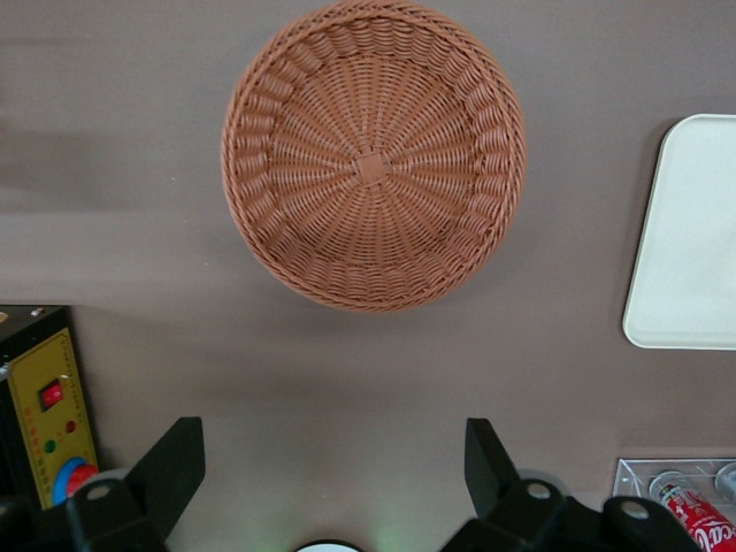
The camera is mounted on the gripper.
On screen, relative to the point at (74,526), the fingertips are higher.
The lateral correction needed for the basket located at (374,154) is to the right.
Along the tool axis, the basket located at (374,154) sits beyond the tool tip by 13.2 in.
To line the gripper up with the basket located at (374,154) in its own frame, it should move 0.7 in right and 5.3 in up.
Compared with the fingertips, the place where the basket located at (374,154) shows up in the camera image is higher.
